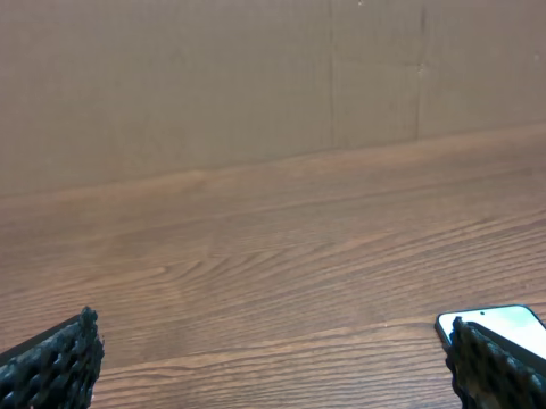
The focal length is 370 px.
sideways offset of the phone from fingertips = right 0.18 metres
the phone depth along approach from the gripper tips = 0.14 metres
